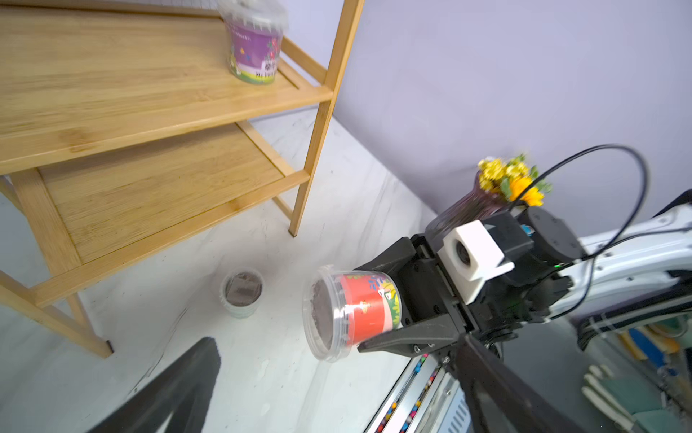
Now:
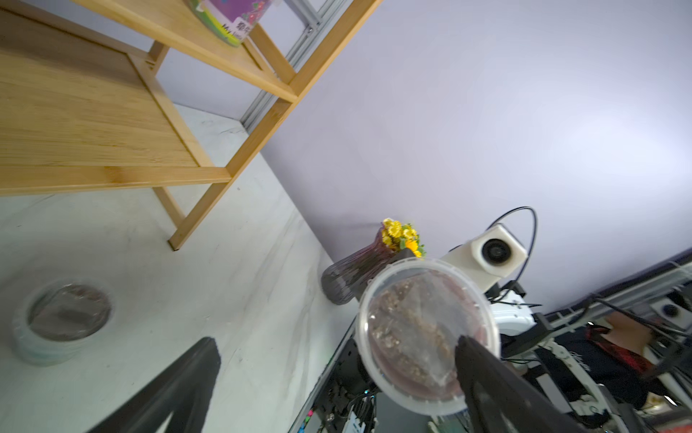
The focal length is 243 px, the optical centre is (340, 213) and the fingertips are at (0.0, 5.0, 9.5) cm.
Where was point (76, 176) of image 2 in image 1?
[217, 214]
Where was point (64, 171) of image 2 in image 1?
[211, 212]
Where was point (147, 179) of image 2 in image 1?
[253, 200]
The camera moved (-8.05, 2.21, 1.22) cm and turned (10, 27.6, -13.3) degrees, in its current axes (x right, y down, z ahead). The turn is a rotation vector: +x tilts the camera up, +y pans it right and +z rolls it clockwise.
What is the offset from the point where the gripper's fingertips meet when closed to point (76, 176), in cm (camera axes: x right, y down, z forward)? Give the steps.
In image 1: (217, 214)
Lens distortion: small
Corrected for the turn = (217, 214) rotated by (-10, -27.6, 13.3) degrees = (-1, 207)
Disparity in x = -1 − 76 = -77 px
Pixels from centre = -1 − 340 = -341 px
Depth = (focal length × move right − pixels from centre × move ahead) / disparity = (243 × (-8.05) − (-341) × 1.22) / (-77) = (-1956.15 − (-416.02)) / (-77) = -1540.13 / (-77) = 20.0 cm
Right of the camera ≈ -21.7 cm
Down from the camera ≈ -2.8 cm
Offset = (right, down, depth) − fingertips = (-21.7, -2.8, 20.0) − (0.0, 5.0, 9.5) = (-21.7, -7.8, 10.5) cm
Between the fingers? no
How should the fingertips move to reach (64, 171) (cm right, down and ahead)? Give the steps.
In image 1: (211, 212)
Lens distortion: small
Corrected for the turn = (211, 212) rotated by (-10, -27.6, 13.3) degrees = (-14, 201)
Disparity in x = -14 − 64 = -78 px
Pixels from centre = -14 − 340 = -354 px
Depth = (focal length × move right − pixels from centre × move ahead) / disparity = (243 × (-8.05) − (-354) × 1.22) / (-78) = (-1956.15 − (-431.88)) / (-78) = -1524.27 / (-78) = 19.5 cm
Right of the camera ≈ -22.2 cm
Down from the camera ≈ -3.2 cm
Offset = (right, down, depth) − fingertips = (-22.2, -3.2, 19.5) − (0.0, 5.0, 9.5) = (-22.2, -8.2, 10.0) cm
Between the fingers? no
